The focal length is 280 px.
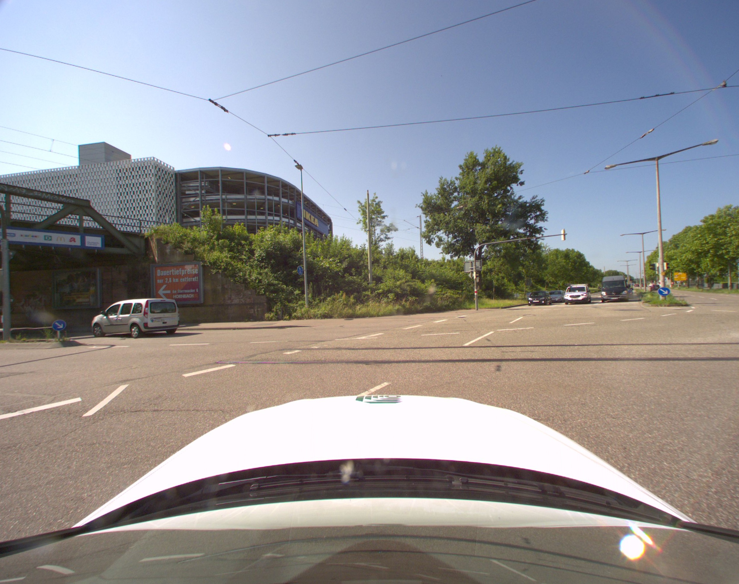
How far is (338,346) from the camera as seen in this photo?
27.1 feet

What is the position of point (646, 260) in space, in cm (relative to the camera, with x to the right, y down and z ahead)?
(4384, -474, 4455)

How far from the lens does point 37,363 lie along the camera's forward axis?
25.6 feet

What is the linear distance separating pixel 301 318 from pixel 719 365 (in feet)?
55.4

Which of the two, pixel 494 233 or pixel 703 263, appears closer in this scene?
pixel 494 233

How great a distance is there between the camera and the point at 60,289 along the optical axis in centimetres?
2035

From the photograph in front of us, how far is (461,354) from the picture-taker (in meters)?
6.47

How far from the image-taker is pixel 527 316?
15.1 metres

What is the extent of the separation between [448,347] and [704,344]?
5776 millimetres

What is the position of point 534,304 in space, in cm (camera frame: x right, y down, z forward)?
(1582, 138, 2743)

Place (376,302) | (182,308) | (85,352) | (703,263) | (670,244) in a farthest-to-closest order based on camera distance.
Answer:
(670,244) → (703,263) → (376,302) → (182,308) → (85,352)

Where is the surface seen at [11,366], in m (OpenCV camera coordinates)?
(-9.99, 2.07, 7.60)

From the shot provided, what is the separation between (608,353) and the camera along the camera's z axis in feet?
19.5

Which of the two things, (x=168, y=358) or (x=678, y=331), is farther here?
(x=678, y=331)

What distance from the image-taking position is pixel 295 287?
20.8m

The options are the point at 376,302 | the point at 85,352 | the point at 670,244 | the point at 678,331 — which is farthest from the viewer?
the point at 670,244

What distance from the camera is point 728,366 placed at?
15.6 ft

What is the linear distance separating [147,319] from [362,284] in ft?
46.4

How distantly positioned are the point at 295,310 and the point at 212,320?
574 centimetres

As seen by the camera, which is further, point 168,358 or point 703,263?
point 703,263

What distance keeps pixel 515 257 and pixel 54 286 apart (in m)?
42.6

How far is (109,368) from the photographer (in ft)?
21.8

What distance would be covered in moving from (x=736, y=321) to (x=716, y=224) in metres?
50.7
